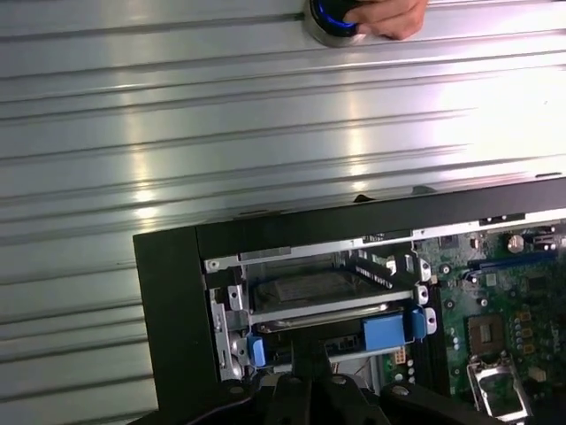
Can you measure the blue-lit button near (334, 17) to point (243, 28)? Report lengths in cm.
9.8 centimetres
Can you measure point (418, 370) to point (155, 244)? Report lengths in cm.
32.3 centimetres
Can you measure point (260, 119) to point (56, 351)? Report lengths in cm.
32.9 centimetres
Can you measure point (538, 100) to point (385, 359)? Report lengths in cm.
34.9 centimetres
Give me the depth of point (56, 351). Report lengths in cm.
36.6 centimetres
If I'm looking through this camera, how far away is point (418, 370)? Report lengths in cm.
38.0 centimetres
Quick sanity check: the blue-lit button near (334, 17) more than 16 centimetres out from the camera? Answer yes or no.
yes
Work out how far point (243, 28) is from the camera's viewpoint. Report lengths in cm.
37.7 centimetres
